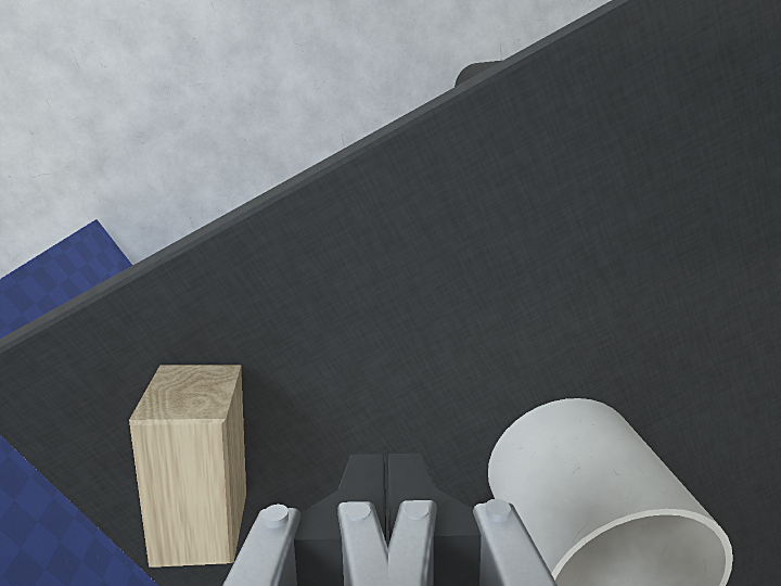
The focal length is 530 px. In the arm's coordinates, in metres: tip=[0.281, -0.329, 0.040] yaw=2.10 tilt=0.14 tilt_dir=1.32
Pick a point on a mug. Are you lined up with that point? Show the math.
Mug: at (598, 488)
Going straight down, the gripper lands at: (355, 291)
Gap right in the image ≈ 0.092 m
Gap up in the image ≈ -0.069 m
Image right, in the arm's axes = (cos(yaw), sin(yaw)) = (cos(2.10), sin(2.10)) = (-0.505, 0.863)
Image up, in the arm's axes = (-sin(yaw), cos(yaw)) = (-0.863, -0.505)
Move = gap right × image right + gap up × image up = 0.092 × (-0.505, 0.863) + (-0.069) × (-0.863, -0.505) = (0.013, 0.114) m
New position = tip + move = (0.281, -0.329) + (0.013, 0.114) = (0.294, -0.215) m
Distance to move = √(0.013² + 0.114²) = 0.115 m
Lined up (within 0.02 m)? 0.115 ≥ 0.02, so no
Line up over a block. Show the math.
Block: at (191, 463)
Going straight down, the gripper lands at: (355, 291)
Gap right in the image ≈ -0.069 m
Gap up in the image ≈ -0.050 m
Image right, in the arm's axes = (cos(yaw), sin(yaw)) = (cos(2.10), sin(2.10)) = (-0.505, 0.863)
Image up, in the arm's axes = (-sin(yaw), cos(yaw)) = (-0.863, -0.505)
Move = gap right × image right + gap up × image up = -0.069 × (-0.505, 0.863) + (-0.050) × (-0.863, -0.505) = (0.078, -0.034) m
New position = tip + move = (0.281, -0.329) + (0.078, -0.034) = (0.359, -0.363) m
Distance to move = √(0.078² + (-0.034)²) = 0.085 m
Already lined up (within 0.02 m)? 0.085 ≥ 0.02, so no
